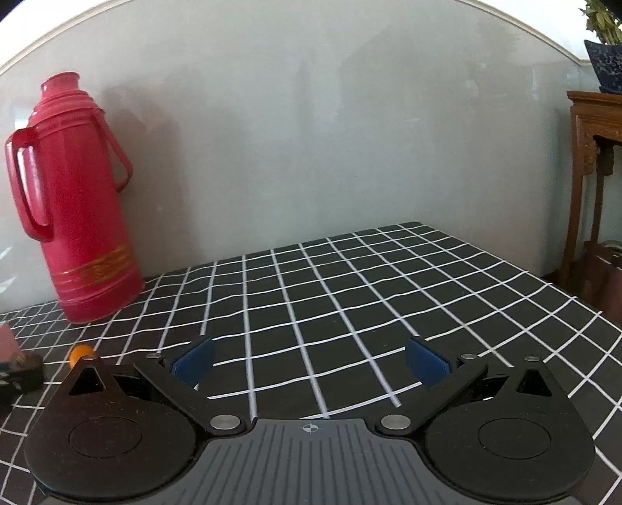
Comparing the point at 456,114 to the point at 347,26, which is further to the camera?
the point at 456,114

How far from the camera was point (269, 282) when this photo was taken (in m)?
0.372

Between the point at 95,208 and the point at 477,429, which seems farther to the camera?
the point at 95,208

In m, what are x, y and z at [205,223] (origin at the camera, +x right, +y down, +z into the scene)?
(-0.172, -0.075, 0.466)

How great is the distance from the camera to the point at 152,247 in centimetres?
45.5

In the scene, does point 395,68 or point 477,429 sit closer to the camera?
point 477,429

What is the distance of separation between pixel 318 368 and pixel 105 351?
23.8 cm

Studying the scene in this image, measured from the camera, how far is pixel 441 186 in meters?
0.541

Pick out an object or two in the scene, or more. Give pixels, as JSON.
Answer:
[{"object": "orange fruit", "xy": [80, 352]}, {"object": "wooden stand", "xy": [595, 162]}]

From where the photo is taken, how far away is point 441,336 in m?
0.227

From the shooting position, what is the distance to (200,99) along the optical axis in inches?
15.54

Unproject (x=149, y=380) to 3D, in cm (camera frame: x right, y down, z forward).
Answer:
(-4.6, 3.2, 7.0)

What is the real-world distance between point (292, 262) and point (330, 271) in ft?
0.222

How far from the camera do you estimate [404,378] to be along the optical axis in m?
0.194

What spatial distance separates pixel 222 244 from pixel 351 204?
23.7cm

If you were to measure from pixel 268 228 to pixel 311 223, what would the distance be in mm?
77

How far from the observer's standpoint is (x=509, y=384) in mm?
63

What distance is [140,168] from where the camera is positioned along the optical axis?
408 millimetres
